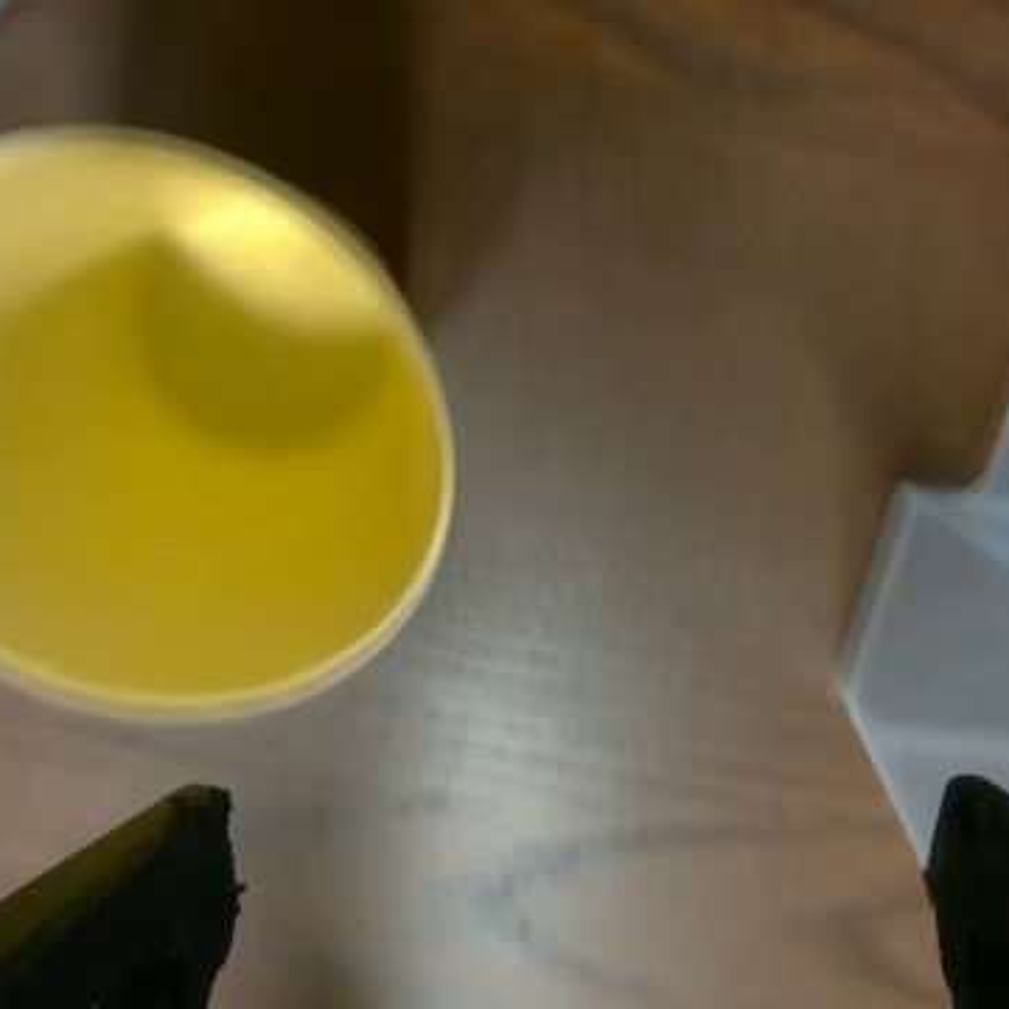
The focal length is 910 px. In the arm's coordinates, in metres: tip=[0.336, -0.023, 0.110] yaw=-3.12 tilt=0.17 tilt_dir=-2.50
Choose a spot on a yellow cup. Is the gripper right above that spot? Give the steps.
Yellow cup: pixel (124, 405)
Spot straight below the gripper: (488, 468)
Error right in the picture ≈ -0.069 m
Error up in the picture ≈ 0.022 m
Picture right, in the arm's axes = (cos(yaw), sin(yaw)) = (cos(-3.12), sin(-3.12)) = (-1.000, -0.022)
Picture up, in the arm's axes = (-sin(yaw), cos(yaw)) = (0.022, -1.000)
Move = error right × picture right + error up × picture up = -0.069 × (-1.000, -0.022) + 0.022 × (0.022, -1.000) = (0.069, -0.020) m
New position = tip + move = (0.336, -0.023) + (0.069, -0.020) = (0.405, -0.043) m
Distance to move = √(0.069² + (-0.020)²) = 0.072 m
Lined up (within 0.02 m)? 0.072 ≥ 0.02, so no
